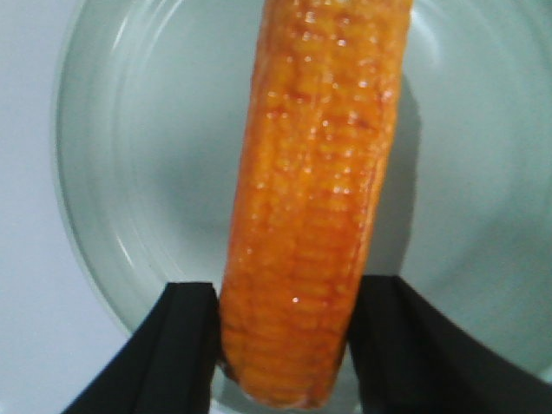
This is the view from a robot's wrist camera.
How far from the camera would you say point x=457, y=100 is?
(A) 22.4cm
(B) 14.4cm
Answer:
B
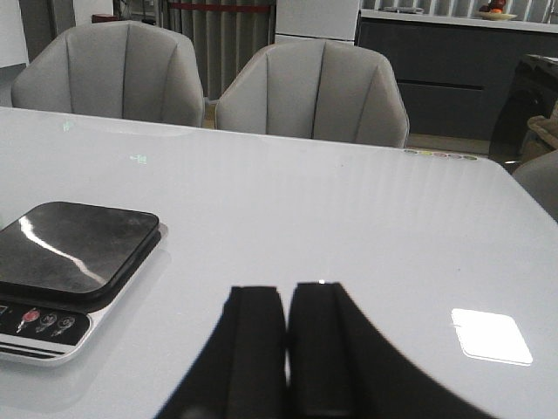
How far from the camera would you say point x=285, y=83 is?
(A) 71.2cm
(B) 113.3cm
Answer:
B
